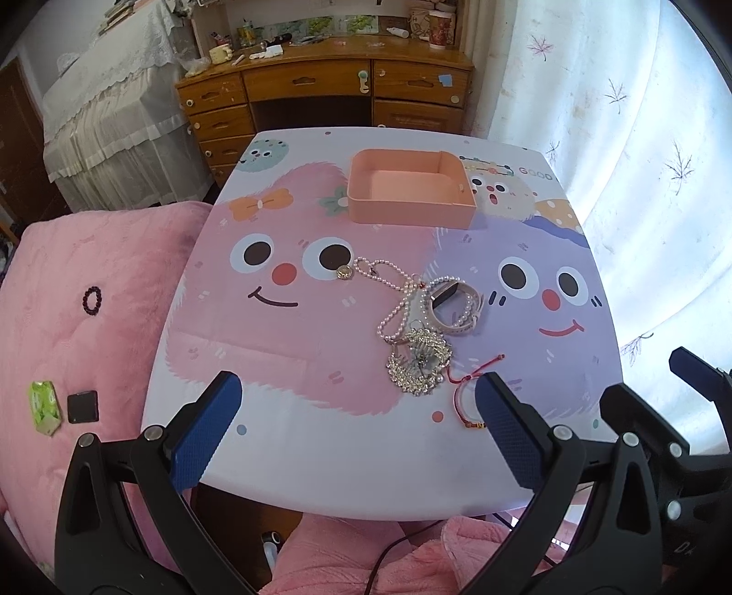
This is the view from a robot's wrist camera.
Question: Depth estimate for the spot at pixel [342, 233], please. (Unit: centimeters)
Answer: 39.3

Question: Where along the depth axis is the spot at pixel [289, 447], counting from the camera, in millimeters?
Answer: 259

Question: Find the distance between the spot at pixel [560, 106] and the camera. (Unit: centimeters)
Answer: 39.0

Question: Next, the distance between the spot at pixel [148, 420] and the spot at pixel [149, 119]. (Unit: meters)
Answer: 1.265

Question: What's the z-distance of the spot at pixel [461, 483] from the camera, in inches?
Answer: 9.1

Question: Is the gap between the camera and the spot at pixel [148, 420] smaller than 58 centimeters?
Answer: Yes

